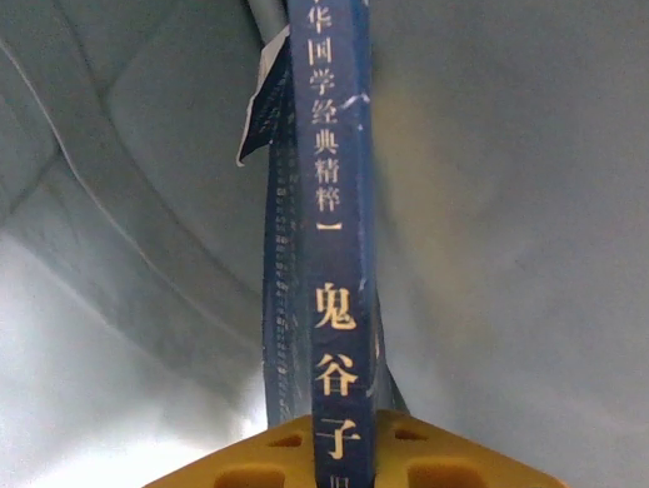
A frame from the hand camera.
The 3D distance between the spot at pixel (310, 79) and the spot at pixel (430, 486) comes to 6.0 centimeters.
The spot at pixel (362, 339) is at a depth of 6.7 centimeters.
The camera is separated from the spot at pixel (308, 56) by 6.5 centimeters.
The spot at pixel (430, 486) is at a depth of 7.1 centimeters.
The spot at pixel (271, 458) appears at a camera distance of 7.2 centimeters.
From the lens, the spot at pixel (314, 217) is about 6.6 centimeters away.
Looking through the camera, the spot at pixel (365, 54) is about 6.8 centimeters away.
